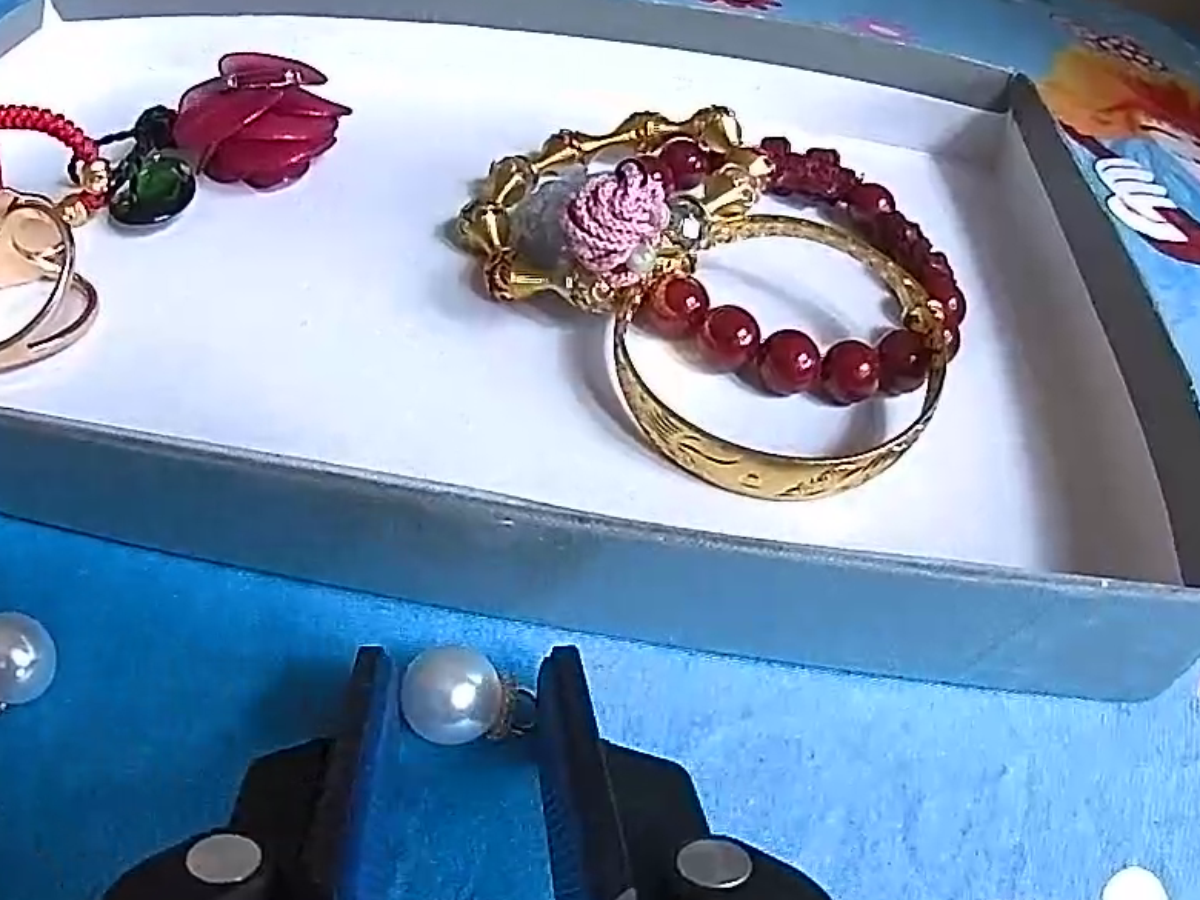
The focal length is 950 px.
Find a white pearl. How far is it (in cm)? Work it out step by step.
Location: (453, 694)
Opposite edges: (453, 646), (453, 745)
Span in the image = 745 − 646 = 99 px
True span ≈ 1.3 cm
Depth = focal length × true span ÷ span in the image = 950 × 1.3 ÷ 99 = 12.5 cm
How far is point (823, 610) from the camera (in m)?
0.119
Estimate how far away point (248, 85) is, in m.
0.209
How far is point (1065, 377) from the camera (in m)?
0.167
